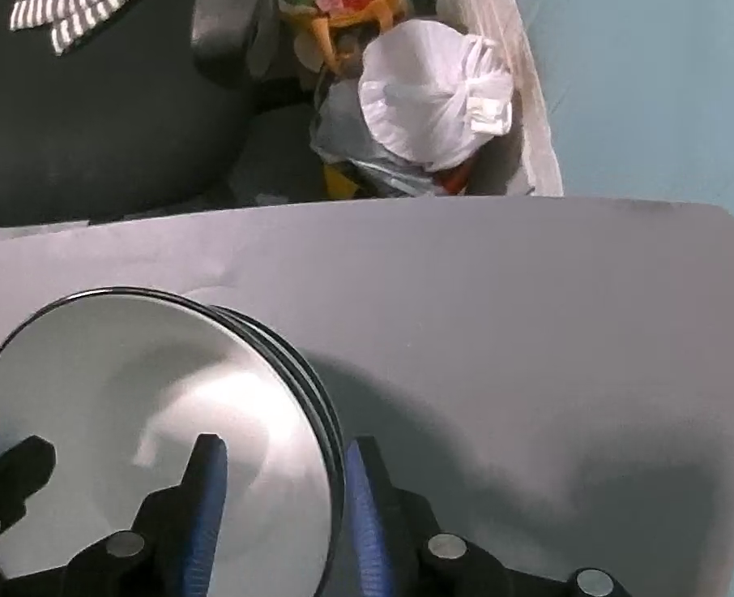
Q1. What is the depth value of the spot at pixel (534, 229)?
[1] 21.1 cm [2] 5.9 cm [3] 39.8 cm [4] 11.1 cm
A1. 1

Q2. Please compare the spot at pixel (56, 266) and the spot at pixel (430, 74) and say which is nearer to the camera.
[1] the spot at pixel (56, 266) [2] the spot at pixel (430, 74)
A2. 1

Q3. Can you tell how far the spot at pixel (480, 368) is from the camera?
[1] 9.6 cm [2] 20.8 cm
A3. 2

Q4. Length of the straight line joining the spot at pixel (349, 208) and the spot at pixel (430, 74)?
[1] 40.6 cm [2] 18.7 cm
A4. 1

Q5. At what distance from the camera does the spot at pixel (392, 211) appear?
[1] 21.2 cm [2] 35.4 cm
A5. 1

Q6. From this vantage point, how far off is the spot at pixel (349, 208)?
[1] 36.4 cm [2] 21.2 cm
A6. 2

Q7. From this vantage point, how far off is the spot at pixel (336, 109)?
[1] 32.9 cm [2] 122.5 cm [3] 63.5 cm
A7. 3

